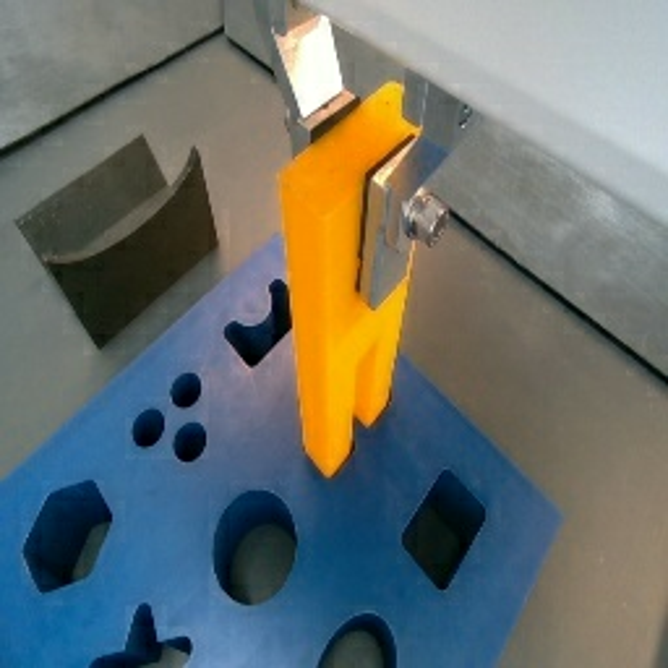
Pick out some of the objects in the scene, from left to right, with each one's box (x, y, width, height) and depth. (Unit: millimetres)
1. blue shape sorting board: [0, 237, 558, 431]; 209 mm
2. dark gray curved block: [18, 136, 199, 211]; 288 mm

